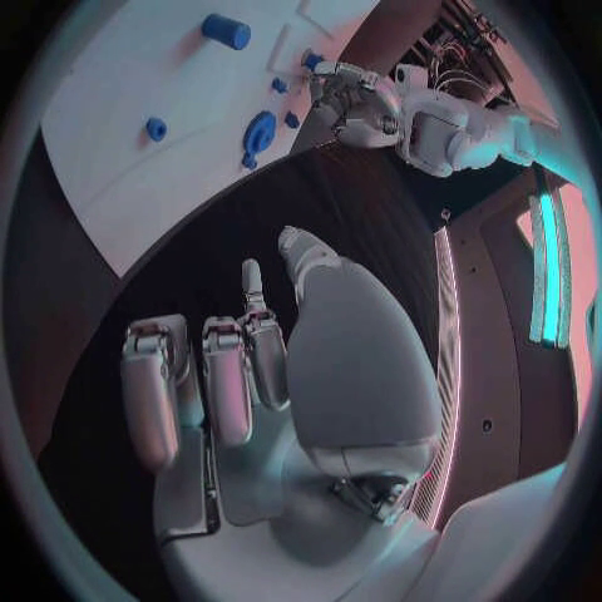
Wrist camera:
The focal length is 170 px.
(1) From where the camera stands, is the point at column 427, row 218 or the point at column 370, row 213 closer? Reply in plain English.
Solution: From the camera's viewpoint, the closer of the point at column 427, row 218 and the point at column 370, row 213 is the point at column 370, row 213.
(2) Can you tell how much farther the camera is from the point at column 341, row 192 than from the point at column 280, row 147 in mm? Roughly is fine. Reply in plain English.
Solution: Subtracting the depth of the point at column 280, row 147 from that of the point at column 341, row 192 gives 710 millimeters.
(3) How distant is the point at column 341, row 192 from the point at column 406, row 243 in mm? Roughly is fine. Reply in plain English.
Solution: The straight-line distance between the point at column 406, row 243 and the point at column 341, row 192 is 837 millimeters.
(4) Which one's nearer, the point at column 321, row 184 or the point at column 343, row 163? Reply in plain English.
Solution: When the point at column 321, row 184 and the point at column 343, row 163 are compared by distance to the camera, the closer is the point at column 321, row 184.
